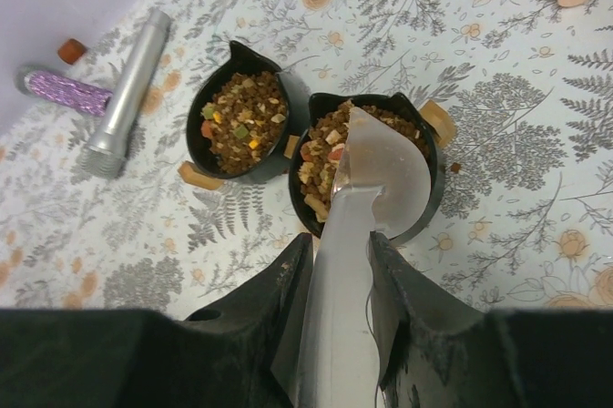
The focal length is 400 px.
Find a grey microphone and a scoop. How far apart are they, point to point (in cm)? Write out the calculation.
Grey microphone: at (104, 152), depth ~ 48.5 cm
Scoop: at (380, 193), depth ~ 18.0 cm
Difference across the image ~ 31.7 cm
Depth difference = 48.5 - 18.0 = 30.5 cm
Distance = sqrt(difference across the image**2 + depth difference**2) = sqrt(31.7**2 + 30.5**2) = 44.0 cm
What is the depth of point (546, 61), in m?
0.33
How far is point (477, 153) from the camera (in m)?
0.33
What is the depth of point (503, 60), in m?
0.34
